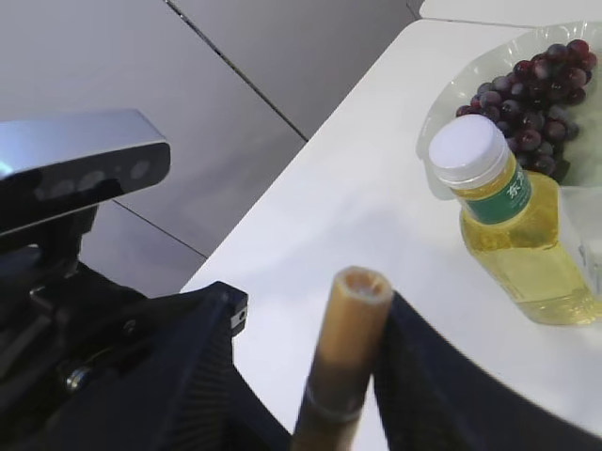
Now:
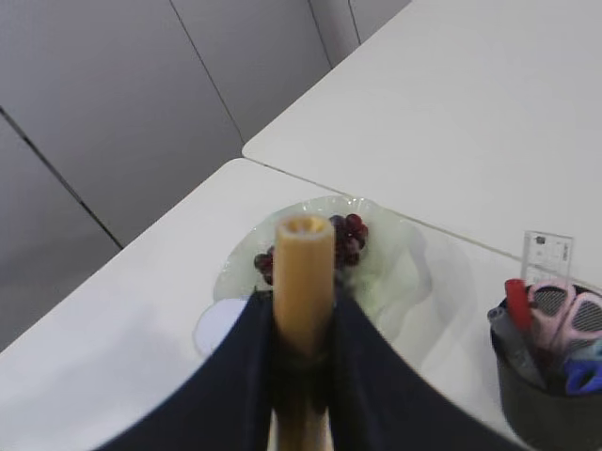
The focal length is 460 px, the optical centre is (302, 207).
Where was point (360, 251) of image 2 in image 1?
[585, 85]
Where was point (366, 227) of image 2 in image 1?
[594, 56]
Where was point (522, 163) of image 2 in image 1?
out of view
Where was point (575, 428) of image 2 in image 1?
out of view
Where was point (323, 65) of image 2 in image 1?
out of view
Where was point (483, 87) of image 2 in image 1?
out of view
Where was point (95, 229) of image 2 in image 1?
[282, 126]
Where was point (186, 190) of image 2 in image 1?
[358, 76]
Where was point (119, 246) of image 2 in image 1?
[304, 139]
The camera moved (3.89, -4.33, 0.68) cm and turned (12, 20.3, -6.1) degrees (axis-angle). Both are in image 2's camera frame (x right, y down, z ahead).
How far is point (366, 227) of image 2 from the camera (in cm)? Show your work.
Same point in image 1: (594, 56)
Lens distortion: small
With the camera's turn undone = (594, 56) rotated by (-12, -20.3, 6.1) degrees = (401, 189)
Shift in y = 189 - 227 = -38 px
Pixels from centre = 189 - 207 = -18 px
Depth = (focal length · move down - pixels from centre · move ahead) / shift = (460 · (-4.33) - (-18) · 0.68) / (-38) = (-1991.8 - (-12.24)) / (-38) = -1979.56 / (-38) = 52.1 cm
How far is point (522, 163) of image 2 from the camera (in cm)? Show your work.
Same point in image 1: out of view, so can't triangulate
Depth ≈ 56.6 cm
